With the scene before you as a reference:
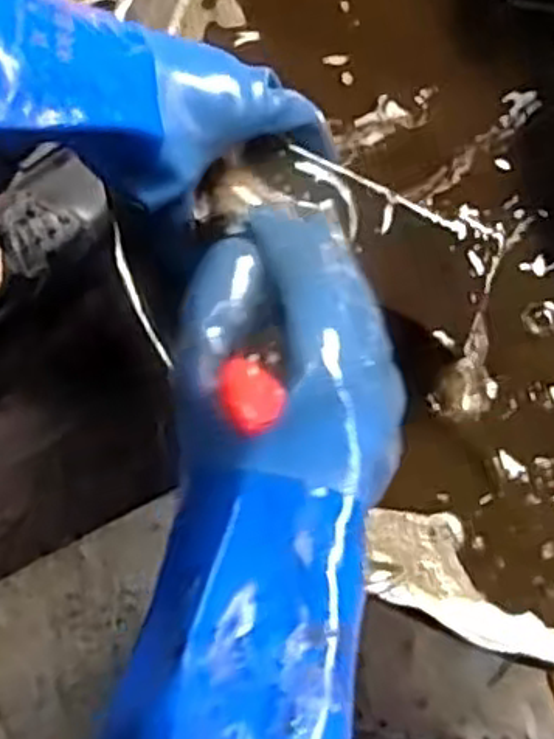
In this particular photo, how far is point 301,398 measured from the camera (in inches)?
14.67

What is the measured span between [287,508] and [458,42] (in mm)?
349

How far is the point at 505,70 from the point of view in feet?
1.868

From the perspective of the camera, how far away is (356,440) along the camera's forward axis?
0.373 m

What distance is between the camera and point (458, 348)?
0.523 meters

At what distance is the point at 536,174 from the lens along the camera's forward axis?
56.2cm

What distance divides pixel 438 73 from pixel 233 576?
1.158 feet

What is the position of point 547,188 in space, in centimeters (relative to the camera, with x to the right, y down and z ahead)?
(16.3, -11.0, 56.0)

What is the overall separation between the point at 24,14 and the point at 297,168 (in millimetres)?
163

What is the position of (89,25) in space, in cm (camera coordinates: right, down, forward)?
(-8.8, -16.2, 43.6)

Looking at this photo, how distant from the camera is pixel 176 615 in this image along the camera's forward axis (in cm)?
36.7

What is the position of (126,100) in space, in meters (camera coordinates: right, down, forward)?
(-0.070, -0.127, 0.437)

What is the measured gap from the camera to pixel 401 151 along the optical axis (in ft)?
1.874

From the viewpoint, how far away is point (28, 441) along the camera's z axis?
35.27 inches

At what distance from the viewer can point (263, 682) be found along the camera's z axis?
34.9cm
